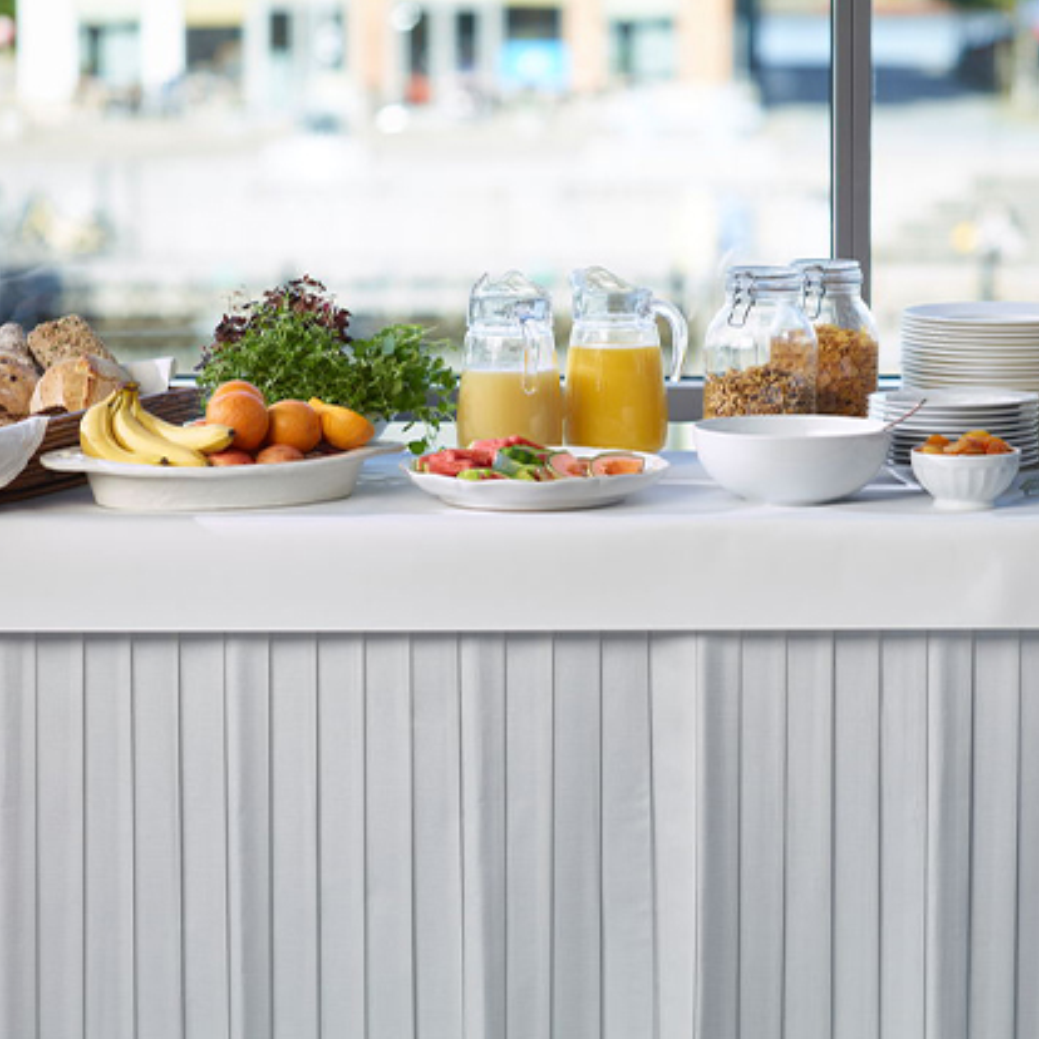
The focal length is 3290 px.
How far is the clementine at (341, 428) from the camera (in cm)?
412.0
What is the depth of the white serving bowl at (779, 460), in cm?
401.7
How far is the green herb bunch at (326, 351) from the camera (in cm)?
425.0
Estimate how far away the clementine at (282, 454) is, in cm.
403.8
